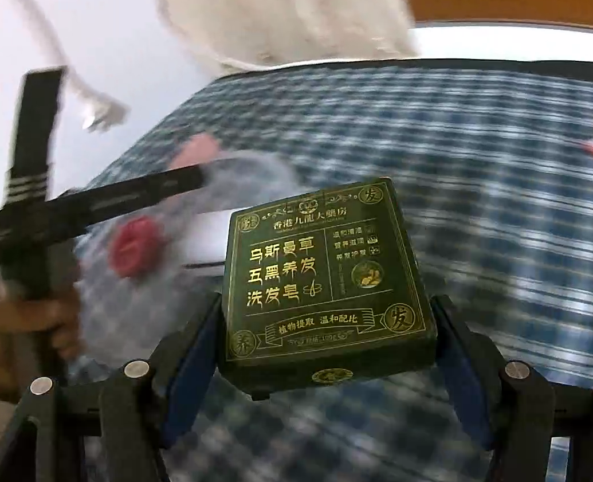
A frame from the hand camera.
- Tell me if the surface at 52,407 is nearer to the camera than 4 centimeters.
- No.
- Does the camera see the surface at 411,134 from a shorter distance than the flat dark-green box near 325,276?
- No.
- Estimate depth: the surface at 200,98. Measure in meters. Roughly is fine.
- 0.61 meters.
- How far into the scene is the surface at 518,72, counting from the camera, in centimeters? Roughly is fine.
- 32 centimeters.
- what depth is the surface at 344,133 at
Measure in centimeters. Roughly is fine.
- 35 centimeters.
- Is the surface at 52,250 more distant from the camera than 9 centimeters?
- Yes.
